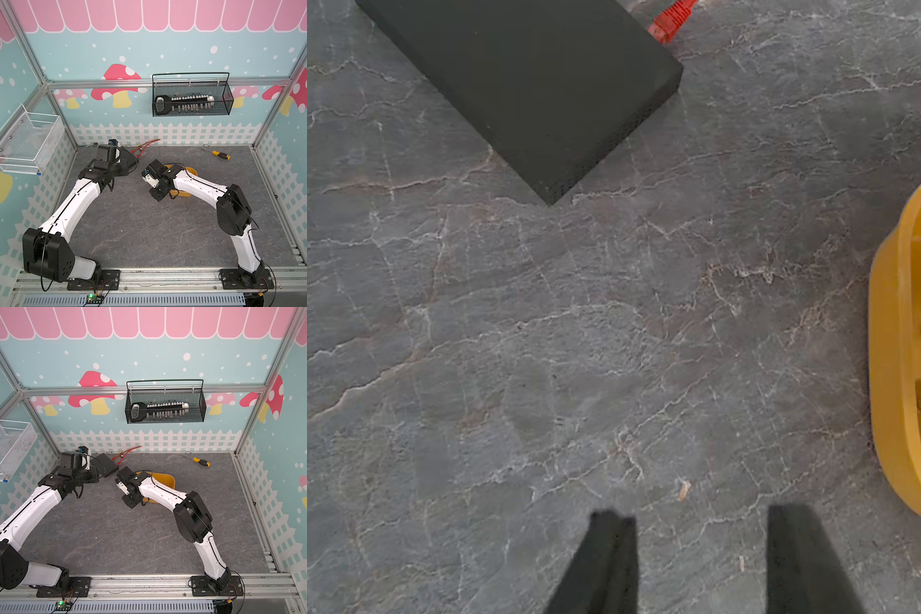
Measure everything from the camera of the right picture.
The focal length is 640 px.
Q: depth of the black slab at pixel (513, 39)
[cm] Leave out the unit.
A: 32.7
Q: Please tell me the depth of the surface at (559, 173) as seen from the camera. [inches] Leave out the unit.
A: 12.4
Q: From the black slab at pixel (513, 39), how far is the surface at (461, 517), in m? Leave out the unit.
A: 0.216
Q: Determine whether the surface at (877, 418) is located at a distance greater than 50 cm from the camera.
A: No
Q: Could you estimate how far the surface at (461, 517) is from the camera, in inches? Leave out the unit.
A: 12.2
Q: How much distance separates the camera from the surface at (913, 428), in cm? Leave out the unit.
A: 26.6
